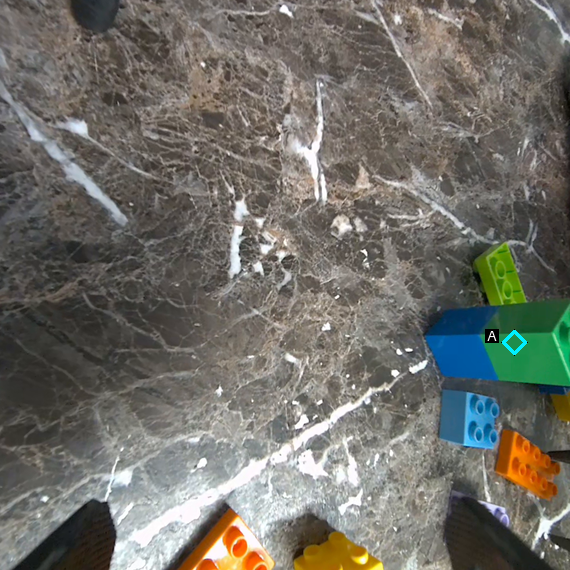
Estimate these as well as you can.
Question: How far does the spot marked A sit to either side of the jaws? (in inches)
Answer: right: 5.3 inches

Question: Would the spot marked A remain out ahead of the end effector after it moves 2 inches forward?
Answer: yes

